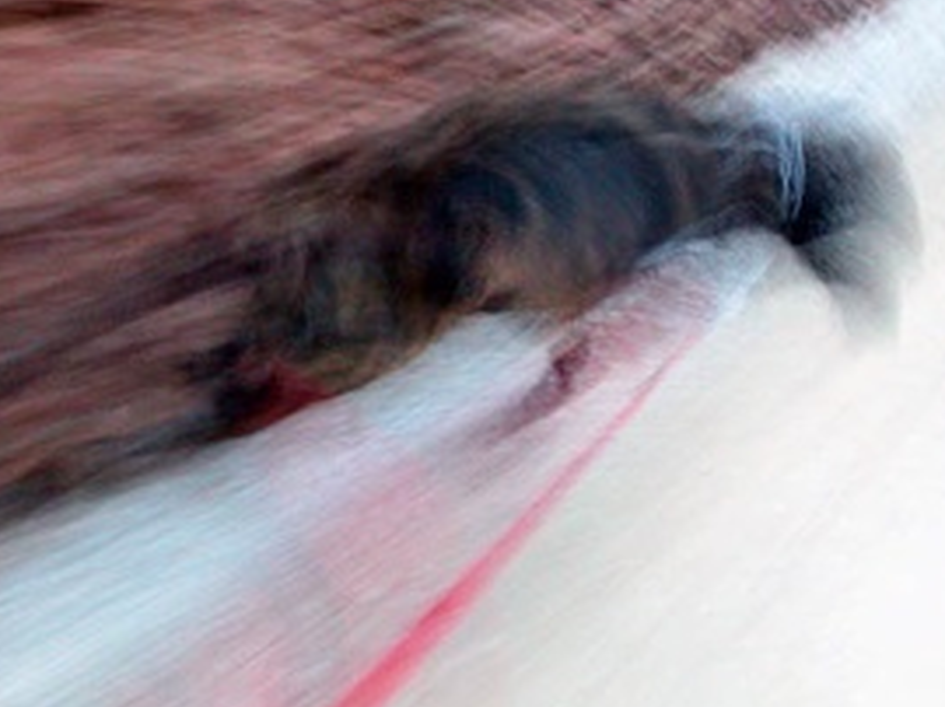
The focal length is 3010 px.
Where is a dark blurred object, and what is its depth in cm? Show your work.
Pixel: (544, 225)
Endpoints: (208, 365), (887, 148)
Span in the image = sqrt((887 - 208)**2 + (365 - 148)**2) = 713 px
True span ~ 60.0 cm
Distance from the camera = focal length * true span / span in the image = 3010 * 60.0 / 713 = 253.3 cm
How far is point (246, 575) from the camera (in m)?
2.468
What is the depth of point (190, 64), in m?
2.323
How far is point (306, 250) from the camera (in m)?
2.413
